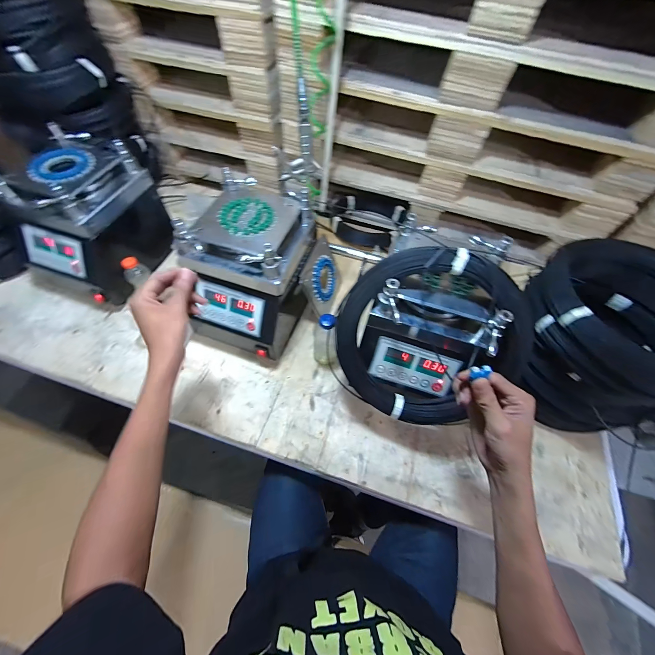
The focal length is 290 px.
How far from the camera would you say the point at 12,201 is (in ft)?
2.017

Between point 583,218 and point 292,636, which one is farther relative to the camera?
point 583,218

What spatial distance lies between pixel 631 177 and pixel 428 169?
496mm

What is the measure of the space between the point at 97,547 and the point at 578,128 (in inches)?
50.19

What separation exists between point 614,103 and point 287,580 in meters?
1.196

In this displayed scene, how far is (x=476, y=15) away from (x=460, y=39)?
1.68 inches

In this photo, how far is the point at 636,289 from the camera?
0.584 m

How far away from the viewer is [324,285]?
74.0 cm

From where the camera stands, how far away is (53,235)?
2.092ft

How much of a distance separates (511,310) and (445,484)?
1.238ft

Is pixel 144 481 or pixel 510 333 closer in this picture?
pixel 144 481

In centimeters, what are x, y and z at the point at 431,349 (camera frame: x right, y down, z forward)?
(19.3, 4.0, 52.8)

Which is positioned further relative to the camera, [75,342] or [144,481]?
[75,342]

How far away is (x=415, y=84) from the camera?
2.770 ft

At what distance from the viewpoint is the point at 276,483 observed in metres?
0.638

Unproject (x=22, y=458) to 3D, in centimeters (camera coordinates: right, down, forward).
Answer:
(-97.3, 41.7, 91.0)

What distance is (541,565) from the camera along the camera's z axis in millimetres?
325

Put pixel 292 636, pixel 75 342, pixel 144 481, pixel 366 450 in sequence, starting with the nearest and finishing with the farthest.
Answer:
pixel 292 636 → pixel 144 481 → pixel 366 450 → pixel 75 342

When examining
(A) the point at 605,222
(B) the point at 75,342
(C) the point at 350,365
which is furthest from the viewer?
(A) the point at 605,222

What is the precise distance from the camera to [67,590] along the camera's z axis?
0.288m

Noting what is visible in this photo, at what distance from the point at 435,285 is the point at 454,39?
0.602 m

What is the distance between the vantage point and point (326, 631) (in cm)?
28.0

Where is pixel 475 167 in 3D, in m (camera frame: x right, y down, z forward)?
(0.421, -0.456, 0.813)
